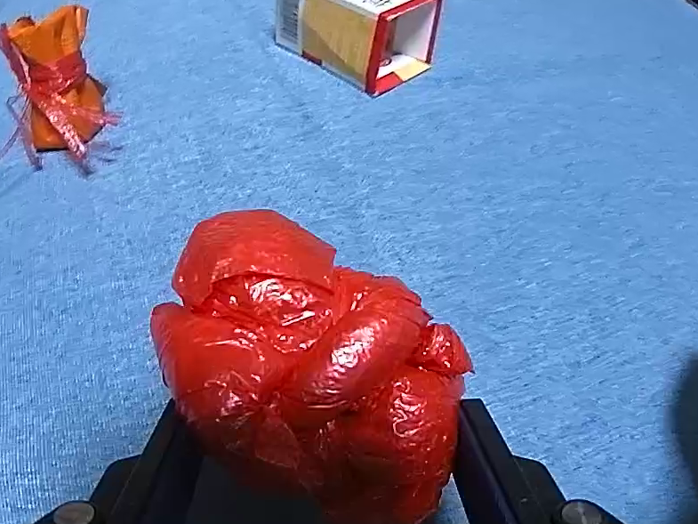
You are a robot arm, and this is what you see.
> Measured from the camera's view, what's the offset of the cardboard box @ (x=354, y=19) from the red bag @ (x=309, y=373) in left/right, up/down and forward/back?
1.9 centimetres to the right, 14.5 centimetres up, 15.7 centimetres forward
> Hey, quick question: would the red bag @ (x=309, y=373) be too wide for the gripper if the fingers open to 10 centimetres?
no
